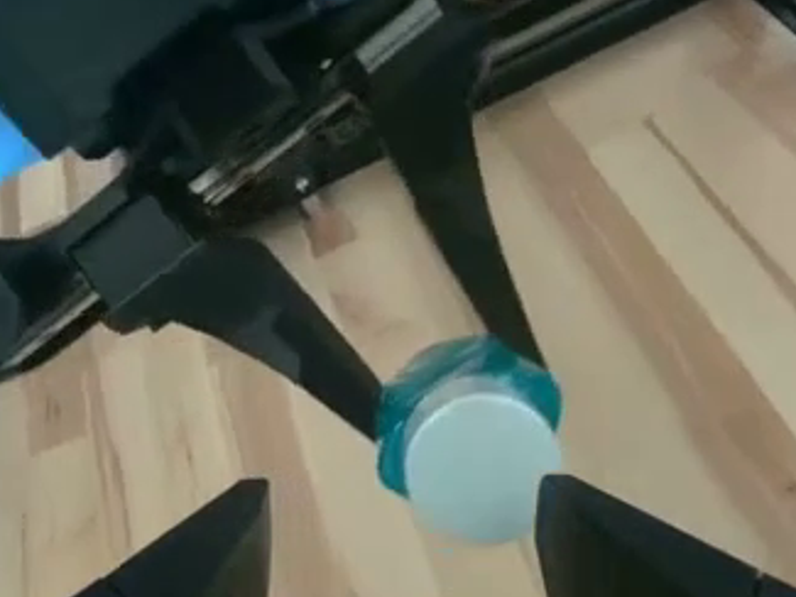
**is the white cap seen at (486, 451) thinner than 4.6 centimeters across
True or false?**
true

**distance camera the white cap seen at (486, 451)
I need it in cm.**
It's roughly 11.1 centimeters from the lens.

